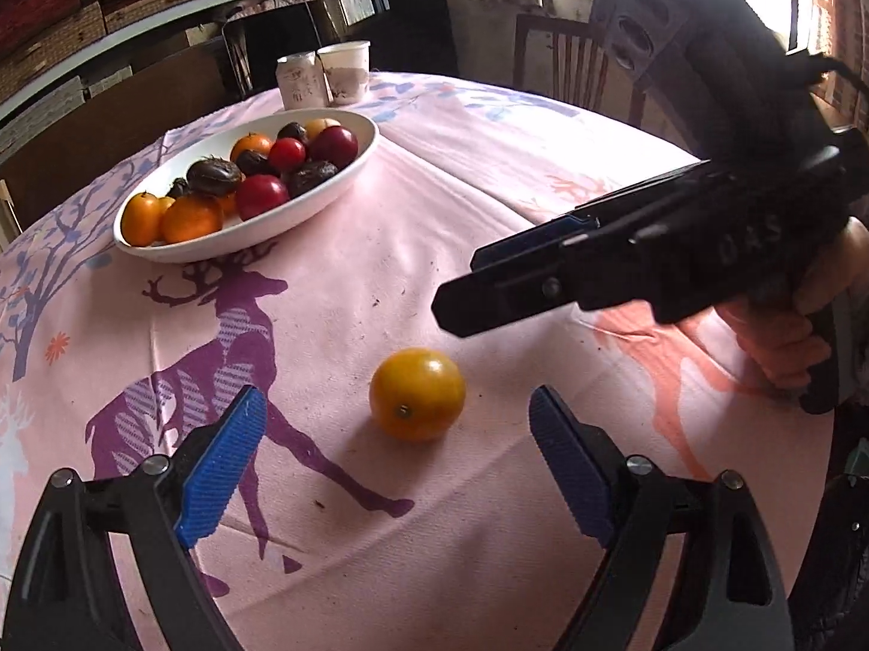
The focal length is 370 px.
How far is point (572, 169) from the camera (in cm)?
28.0
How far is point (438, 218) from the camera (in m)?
0.250
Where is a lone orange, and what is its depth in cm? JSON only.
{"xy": [417, 394], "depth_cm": 12.3}
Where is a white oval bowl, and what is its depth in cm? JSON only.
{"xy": [306, 210], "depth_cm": 23.3}
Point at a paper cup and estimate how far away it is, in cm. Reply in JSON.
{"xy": [345, 69], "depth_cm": 43.0}
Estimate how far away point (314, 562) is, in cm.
10.9
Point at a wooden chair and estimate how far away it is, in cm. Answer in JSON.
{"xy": [570, 60], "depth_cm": 71.0}
